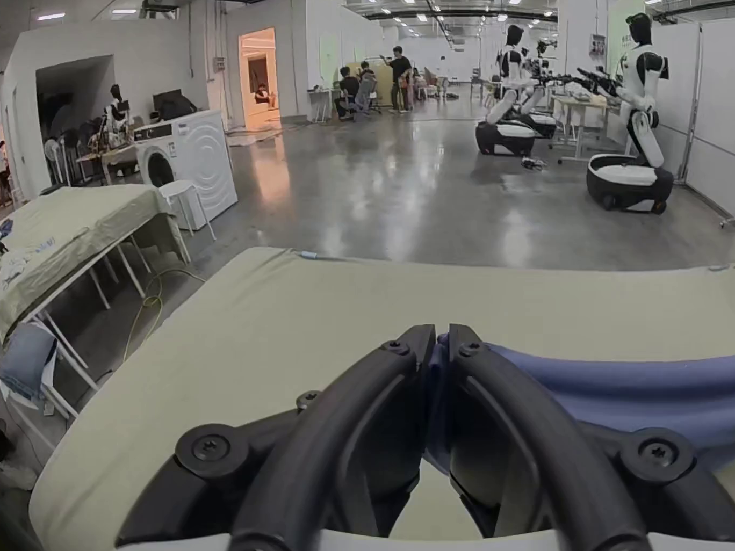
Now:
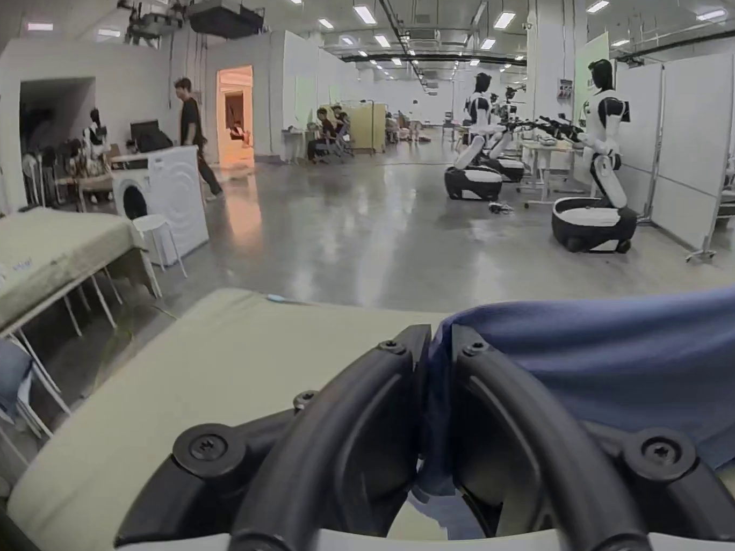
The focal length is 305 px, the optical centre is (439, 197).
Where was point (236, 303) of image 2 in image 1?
[266, 261]
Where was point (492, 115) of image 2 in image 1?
[523, 70]
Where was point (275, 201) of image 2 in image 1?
[303, 160]
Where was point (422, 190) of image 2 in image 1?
[451, 146]
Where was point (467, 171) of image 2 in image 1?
[499, 125]
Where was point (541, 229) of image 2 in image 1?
[575, 185]
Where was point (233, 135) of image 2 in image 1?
[258, 98]
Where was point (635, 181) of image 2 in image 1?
[671, 142]
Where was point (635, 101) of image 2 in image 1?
[673, 59]
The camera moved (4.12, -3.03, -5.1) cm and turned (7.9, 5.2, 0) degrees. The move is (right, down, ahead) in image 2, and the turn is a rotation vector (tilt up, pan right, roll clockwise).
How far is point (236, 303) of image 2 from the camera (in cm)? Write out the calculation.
Same point in image 1: (266, 261)
Lens distortion: too large to triangulate
Estimated depth ≈ 76.6 cm
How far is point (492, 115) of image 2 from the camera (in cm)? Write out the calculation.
Same point in image 1: (523, 70)
Lens distortion: too large to triangulate
Estimated depth ≈ 368.6 cm
